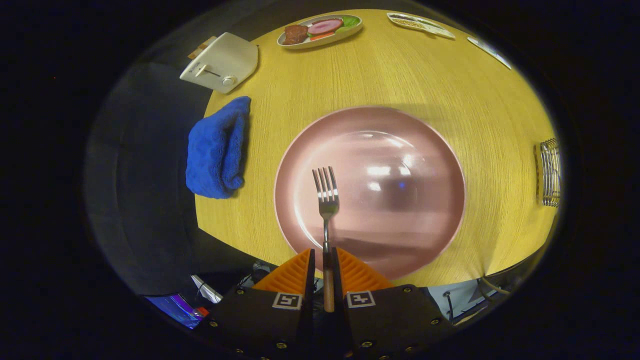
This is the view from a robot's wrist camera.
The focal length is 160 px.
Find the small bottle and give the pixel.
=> Not visible
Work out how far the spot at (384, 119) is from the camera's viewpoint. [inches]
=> 5.4 inches
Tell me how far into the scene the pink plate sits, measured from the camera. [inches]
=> 5.0 inches
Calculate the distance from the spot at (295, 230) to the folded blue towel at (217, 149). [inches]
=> 6.4 inches
